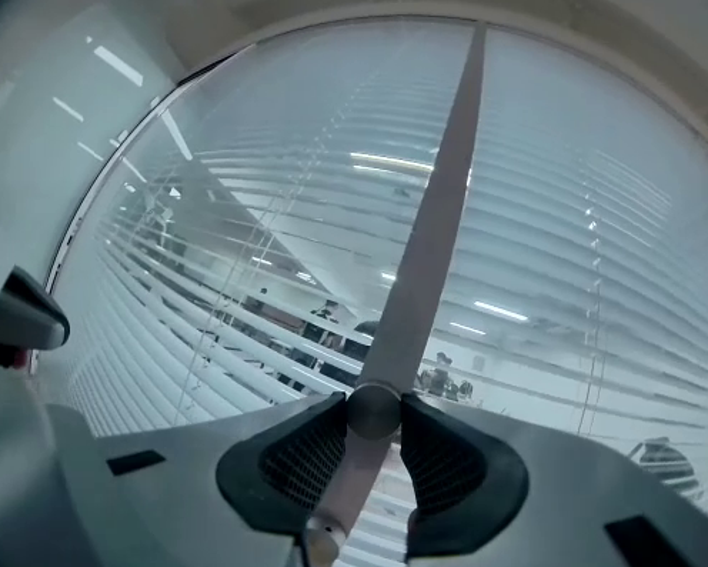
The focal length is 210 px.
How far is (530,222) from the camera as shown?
0.424 ft

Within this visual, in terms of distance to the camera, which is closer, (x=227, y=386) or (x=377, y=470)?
(x=377, y=470)

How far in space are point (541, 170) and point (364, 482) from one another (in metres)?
0.279

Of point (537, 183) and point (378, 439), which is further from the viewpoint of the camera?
point (537, 183)

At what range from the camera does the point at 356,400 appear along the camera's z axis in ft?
0.348

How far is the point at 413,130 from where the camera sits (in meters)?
0.197

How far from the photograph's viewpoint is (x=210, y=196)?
0.248 m

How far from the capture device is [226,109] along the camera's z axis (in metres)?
0.355

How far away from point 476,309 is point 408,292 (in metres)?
0.044

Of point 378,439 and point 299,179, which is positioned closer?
point 378,439

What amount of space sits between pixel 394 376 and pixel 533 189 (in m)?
0.184

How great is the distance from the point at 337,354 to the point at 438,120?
257 millimetres

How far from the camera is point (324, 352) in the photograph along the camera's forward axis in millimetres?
146

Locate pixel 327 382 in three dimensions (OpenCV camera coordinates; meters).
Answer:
(-0.018, 0.067, 0.138)

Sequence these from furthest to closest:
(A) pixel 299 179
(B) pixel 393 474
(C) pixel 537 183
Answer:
(A) pixel 299 179 > (C) pixel 537 183 > (B) pixel 393 474

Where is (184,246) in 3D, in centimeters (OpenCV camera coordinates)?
(-20.9, -4.6, 22.9)

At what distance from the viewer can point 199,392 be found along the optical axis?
155 millimetres

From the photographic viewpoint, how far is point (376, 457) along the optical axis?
104 mm

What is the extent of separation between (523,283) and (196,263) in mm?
304

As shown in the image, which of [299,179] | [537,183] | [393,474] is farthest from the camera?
[299,179]

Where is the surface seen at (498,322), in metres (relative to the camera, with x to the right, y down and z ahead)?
(0.089, 0.024, 0.115)

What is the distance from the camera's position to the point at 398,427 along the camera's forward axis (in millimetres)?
101

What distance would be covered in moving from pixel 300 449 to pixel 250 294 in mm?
143
